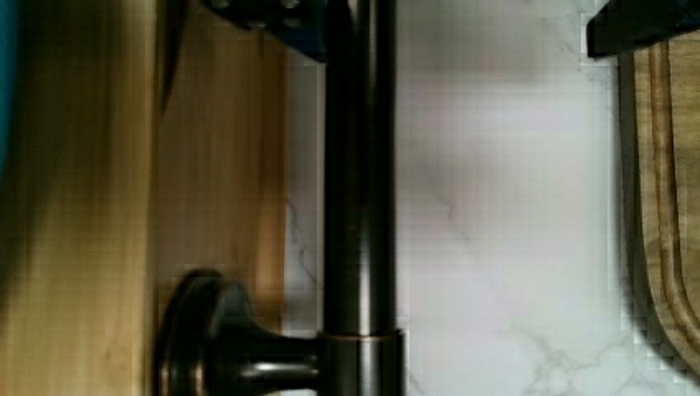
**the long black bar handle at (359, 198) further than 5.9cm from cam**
Yes.

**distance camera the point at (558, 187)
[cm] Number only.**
22.6

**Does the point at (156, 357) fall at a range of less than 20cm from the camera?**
Yes.

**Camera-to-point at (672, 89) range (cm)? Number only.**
21.4

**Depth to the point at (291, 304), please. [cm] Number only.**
23.2

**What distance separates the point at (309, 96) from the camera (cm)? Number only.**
24.2

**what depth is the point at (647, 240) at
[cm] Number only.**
20.5

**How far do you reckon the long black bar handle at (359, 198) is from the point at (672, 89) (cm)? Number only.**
15.7

